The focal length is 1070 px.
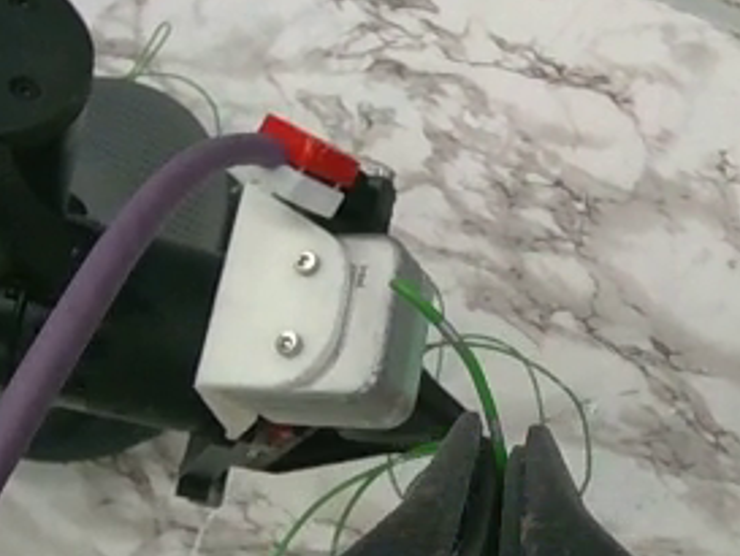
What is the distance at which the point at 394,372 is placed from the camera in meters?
0.249

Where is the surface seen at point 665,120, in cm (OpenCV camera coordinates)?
(16.7, -9.0, 59.1)

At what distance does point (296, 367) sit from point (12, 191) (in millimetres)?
76

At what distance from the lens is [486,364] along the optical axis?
54.7 centimetres

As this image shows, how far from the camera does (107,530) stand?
56.0cm

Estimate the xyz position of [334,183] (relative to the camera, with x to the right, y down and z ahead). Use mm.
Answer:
(-7, -22, 251)

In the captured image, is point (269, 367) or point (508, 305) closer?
point (269, 367)

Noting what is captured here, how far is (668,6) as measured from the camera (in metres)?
0.630

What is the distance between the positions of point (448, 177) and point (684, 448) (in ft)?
0.684

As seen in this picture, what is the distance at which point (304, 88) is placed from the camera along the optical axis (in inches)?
26.34

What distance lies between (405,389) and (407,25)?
456mm

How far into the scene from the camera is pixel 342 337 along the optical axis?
246mm

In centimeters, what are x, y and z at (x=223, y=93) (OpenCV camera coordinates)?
(-8.8, -11.3, 68.4)

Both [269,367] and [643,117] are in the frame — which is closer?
[269,367]

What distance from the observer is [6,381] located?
0.297m

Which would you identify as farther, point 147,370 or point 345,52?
point 345,52

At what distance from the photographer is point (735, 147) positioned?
22.42 inches

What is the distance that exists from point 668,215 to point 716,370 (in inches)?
3.73

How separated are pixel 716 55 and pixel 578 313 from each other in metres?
0.185

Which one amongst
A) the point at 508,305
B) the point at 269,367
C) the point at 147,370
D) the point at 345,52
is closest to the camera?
the point at 269,367

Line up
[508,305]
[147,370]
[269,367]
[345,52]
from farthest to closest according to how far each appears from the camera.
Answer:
1. [345,52]
2. [508,305]
3. [147,370]
4. [269,367]

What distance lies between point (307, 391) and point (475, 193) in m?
0.367

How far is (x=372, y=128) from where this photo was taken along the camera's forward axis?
0.640 meters
